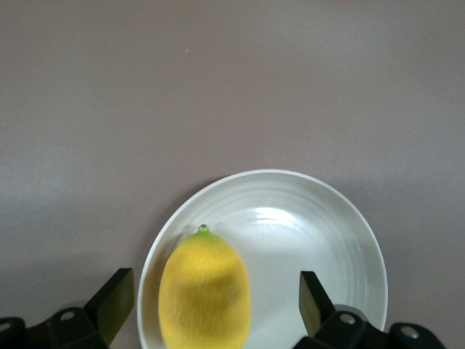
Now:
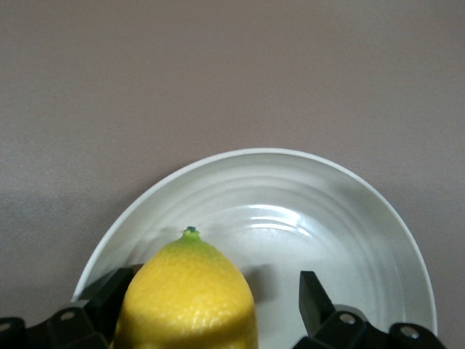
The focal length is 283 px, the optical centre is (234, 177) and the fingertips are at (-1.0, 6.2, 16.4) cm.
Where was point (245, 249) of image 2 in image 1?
[252, 239]
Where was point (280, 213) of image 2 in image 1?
[276, 213]
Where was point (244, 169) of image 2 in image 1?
[249, 183]
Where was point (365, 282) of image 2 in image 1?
[339, 260]
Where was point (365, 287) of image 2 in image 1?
[339, 264]
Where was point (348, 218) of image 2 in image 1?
[325, 215]
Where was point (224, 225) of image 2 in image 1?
[236, 222]
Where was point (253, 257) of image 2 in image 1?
[257, 244]
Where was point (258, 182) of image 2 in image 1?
[259, 192]
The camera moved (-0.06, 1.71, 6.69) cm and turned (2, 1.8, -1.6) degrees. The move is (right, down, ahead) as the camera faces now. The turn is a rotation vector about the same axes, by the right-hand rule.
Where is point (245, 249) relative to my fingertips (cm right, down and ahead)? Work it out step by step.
In image 1: (252, 239)
Lens distortion: small
With the camera's turn undone = (252, 239) rotated by (-2, -1.8, 1.6) degrees = (241, 250)
Parallax in x = 241 - 245 = -4 px, too small to triangulate
Estimated depth ~ 16.1 cm
Right of the camera = (x - centre x) * depth / focal length = (245 - 234) * 16.1 / 283 = 0.6 cm
Down from the camera = (y - centre y) * depth / focal length = (249 - 177) * 16.1 / 283 = 4.1 cm
Offset = (right, down, depth) - fingertips = (0.6, 4.1, 16.1) - (-1.0, 6.2, 16.4) = (1.6, -2.1, -0.3) cm
Would closing now pinch that exact spot? no
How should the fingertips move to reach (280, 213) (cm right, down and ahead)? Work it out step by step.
In image 1: (276, 213)
Lens distortion: small
With the camera's turn undone = (276, 213) rotated by (-2, -1.8, 1.6) degrees = (266, 224)
Parallax in x = 266 - 280 = -14 px
Pixels from centre = 266 - 234 = 32 px
Depth = (focal length * move right - pixels from centre * move ahead) / parallax = (283 * (-0.06) - 32 * 6.69) / (-14) = (-16.98 - 214.08) / (-14) = -231.06 / (-14) = 16.5 cm
Right of the camera = (x - centre x) * depth / focal length = (280 - 234) * 16.5 / 283 = 2.7 cm
Down from the camera = (y - centre y) * depth / focal length = (213 - 177) * 16.5 / 283 = 2.1 cm
Offset = (right, down, depth) - fingertips = (2.7, 2.1, 16.5) - (-1.0, 6.2, 16.4) = (3.7, -4.1, 0.1) cm
Would closing now pinch that exact spot? no
